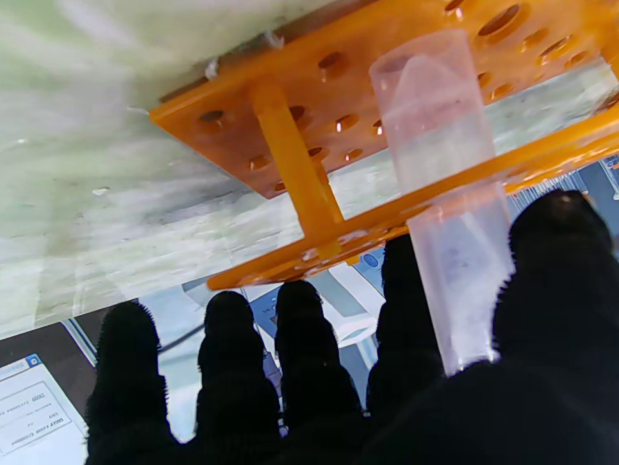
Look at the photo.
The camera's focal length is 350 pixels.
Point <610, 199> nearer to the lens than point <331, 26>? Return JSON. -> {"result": false}
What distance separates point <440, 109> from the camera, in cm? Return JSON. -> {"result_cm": 9.5}
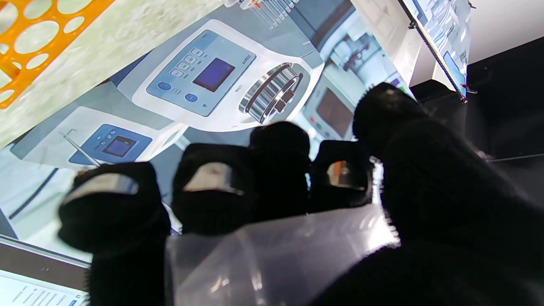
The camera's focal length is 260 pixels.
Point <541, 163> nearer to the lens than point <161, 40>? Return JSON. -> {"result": false}
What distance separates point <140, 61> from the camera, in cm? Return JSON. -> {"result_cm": 62.1}
